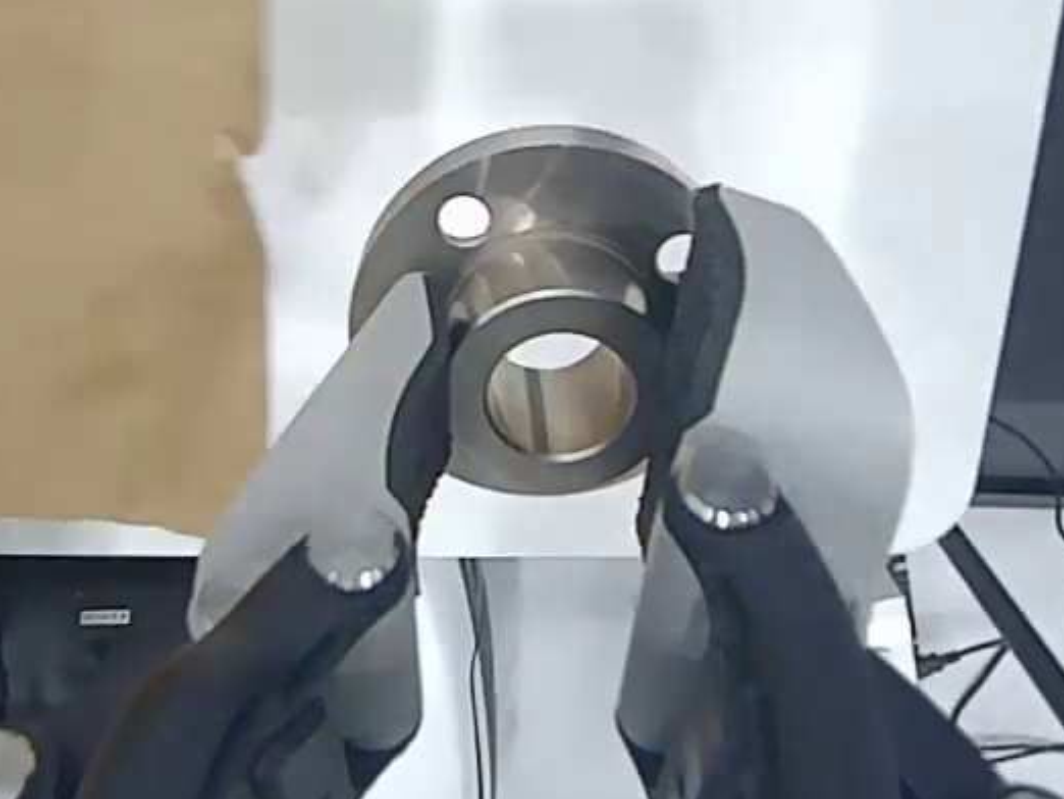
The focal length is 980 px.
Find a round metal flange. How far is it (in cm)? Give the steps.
Position in the image: (535, 231)
Edge pixels: (478, 483), (546, 127)
Size in pixels = sqrt((546 - 478)^2 + (483 - 127)^2) = 362 px
Physical size ≈ 5.0 cm
Depth = focal length * physical size / size in pixels = 980 * 5.0 / 362 = 13.5 cm
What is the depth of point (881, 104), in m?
0.313
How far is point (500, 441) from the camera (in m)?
0.131
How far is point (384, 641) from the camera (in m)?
0.087
